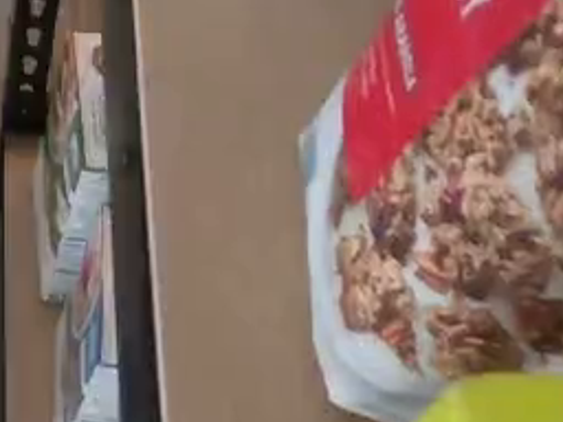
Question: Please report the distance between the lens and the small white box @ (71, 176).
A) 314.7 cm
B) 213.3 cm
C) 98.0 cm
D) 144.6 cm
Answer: C)

